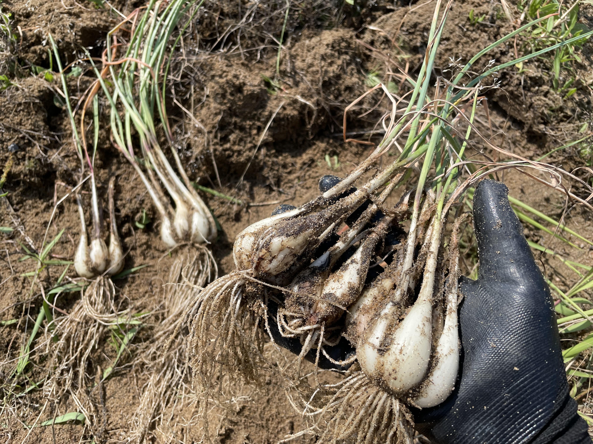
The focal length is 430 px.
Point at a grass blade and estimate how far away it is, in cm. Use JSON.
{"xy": [66, 419], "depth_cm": 29.0}
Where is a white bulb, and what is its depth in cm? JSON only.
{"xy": [82, 258], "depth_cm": 31.9}
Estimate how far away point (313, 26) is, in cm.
36.8
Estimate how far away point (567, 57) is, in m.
0.313
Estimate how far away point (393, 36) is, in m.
0.359
